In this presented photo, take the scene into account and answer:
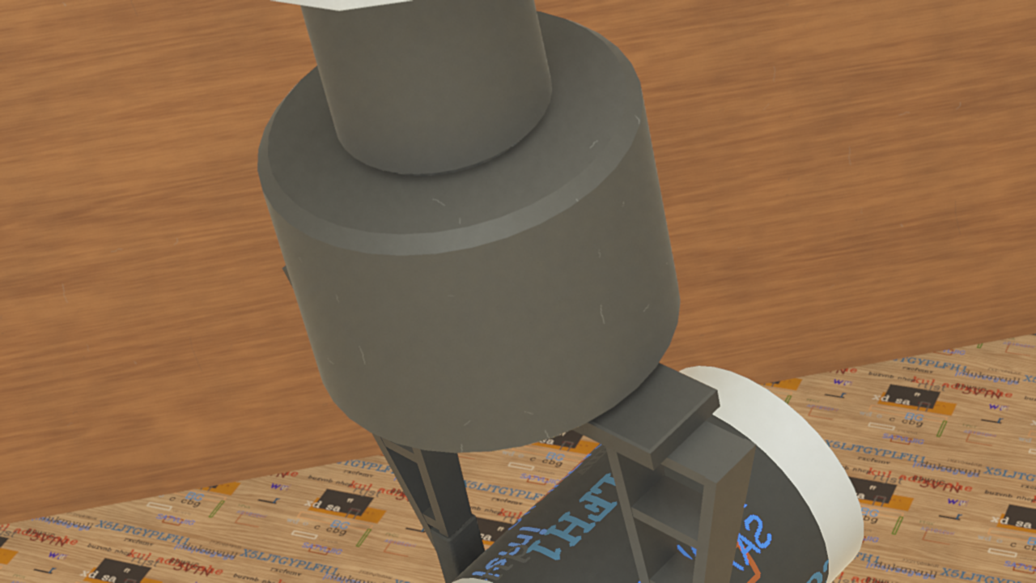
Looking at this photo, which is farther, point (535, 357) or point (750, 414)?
point (750, 414)

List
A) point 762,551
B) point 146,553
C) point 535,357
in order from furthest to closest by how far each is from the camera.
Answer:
1. point 146,553
2. point 762,551
3. point 535,357

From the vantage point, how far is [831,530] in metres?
0.668

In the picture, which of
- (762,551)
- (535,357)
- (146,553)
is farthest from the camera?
(146,553)

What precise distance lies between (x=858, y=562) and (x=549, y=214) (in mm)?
1823

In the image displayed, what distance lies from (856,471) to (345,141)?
1917 millimetres

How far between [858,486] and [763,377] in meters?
0.187

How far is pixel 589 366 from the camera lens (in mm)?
552

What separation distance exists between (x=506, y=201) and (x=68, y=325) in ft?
6.163

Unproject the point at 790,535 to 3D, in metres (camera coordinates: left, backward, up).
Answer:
(-0.068, -0.658, -0.061)

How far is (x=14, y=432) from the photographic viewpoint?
2409 mm

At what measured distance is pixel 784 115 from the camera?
2.393 meters

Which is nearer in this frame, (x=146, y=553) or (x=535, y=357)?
(x=535, y=357)

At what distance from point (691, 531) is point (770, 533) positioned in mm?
82

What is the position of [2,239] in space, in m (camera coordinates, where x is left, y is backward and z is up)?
(0.452, -2.303, 0.046)

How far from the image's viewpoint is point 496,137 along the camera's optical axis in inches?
20.90

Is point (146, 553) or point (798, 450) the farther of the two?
point (146, 553)

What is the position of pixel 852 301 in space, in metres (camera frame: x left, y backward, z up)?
(-0.320, -2.516, -0.010)

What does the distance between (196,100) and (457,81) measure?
1775 millimetres

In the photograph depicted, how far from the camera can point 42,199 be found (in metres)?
2.290

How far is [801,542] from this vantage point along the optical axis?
66.1 cm

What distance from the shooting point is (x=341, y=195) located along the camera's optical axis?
537mm

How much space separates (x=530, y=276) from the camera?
20.89 inches
